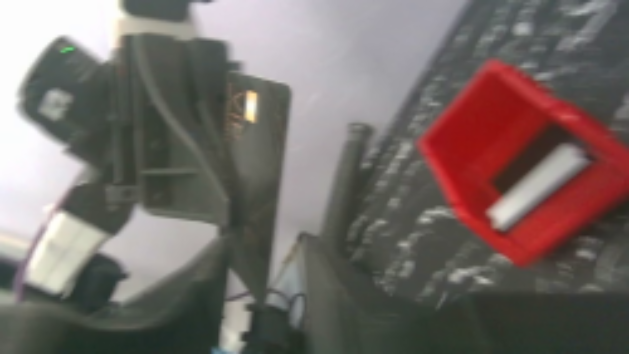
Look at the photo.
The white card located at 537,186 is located 27 cm from the end effector's fingertips.
